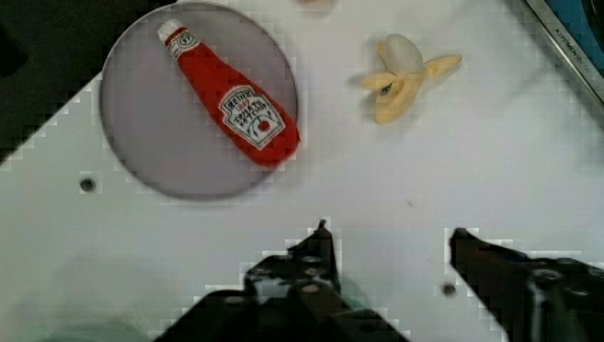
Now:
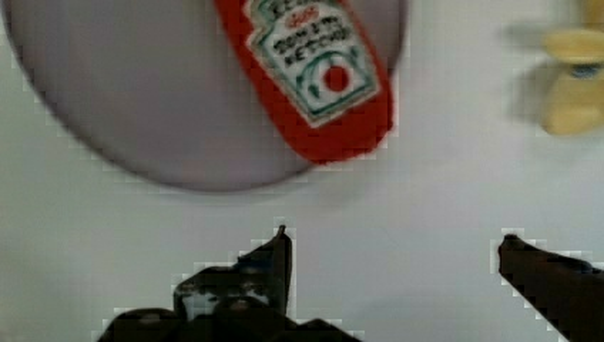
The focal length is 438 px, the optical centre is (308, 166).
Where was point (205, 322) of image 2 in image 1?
on the gripper
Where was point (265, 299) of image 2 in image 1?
on the gripper
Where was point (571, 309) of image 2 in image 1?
on the gripper
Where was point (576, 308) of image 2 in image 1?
on the gripper
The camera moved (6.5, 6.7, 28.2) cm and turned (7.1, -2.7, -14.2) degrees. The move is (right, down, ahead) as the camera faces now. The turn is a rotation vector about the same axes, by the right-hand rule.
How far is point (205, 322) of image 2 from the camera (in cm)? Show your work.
Match in image 1: it moves with the camera, so can't triangulate
Estimated depth ≈ 10.0 cm
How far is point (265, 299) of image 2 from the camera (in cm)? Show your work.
Match in image 1: it moves with the camera, so can't triangulate
Estimated depth ≈ 10.7 cm
